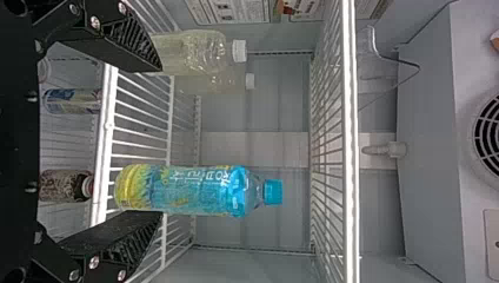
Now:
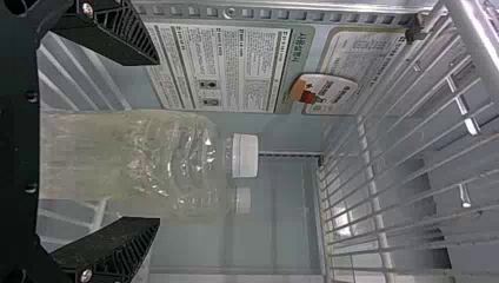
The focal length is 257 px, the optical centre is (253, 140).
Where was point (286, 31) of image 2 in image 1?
out of view
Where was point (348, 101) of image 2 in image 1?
[319, 11]
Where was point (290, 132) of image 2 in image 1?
[285, 35]
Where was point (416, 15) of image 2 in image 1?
out of view
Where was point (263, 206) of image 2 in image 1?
[271, 91]
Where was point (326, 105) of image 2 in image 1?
[304, 14]
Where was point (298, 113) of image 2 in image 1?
[286, 21]
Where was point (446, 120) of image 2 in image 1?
[399, 19]
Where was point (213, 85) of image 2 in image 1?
[226, 7]
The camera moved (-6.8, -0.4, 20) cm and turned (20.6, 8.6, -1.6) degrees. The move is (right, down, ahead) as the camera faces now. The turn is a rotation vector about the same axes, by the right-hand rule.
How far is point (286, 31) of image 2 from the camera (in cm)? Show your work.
Same point in image 1: out of view, so can't triangulate
Depth by eye ≈ 21.8 cm
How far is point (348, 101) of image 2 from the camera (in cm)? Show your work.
Same point in image 1: (319, 11)
Lens distortion: small
With the camera's turn undone = (319, 11) rotated by (-20.6, -8.6, 1.6) degrees = (276, 116)
Shift in x = 276 - 348 = -72 px
Pixels from centre = 276 - 253 = 23 px
Depth = (focal length * move right - pixels from centre * move ahead) / shift = (257 * (-6.8) - 23 * 20) / (-72) = (-1747.6 - 460) / (-72) = -2207.6 / (-72) = 30.7 cm
